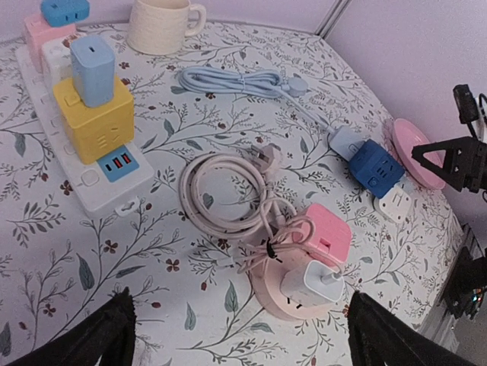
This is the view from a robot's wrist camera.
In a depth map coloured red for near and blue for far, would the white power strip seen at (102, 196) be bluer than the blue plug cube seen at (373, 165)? No.
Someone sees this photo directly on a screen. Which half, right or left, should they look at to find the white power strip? Left.
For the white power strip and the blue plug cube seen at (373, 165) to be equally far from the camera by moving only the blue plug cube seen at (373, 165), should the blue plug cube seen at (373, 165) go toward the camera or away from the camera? Toward the camera.
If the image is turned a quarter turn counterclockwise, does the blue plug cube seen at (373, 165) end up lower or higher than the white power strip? Higher.
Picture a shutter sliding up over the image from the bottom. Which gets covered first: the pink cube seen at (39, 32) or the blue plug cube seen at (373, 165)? The blue plug cube.
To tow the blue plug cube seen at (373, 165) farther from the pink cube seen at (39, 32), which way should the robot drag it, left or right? Right.
